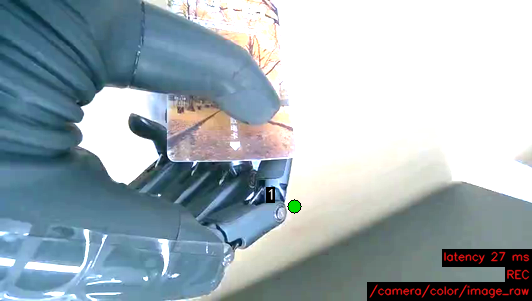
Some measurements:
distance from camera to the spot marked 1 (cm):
27.4
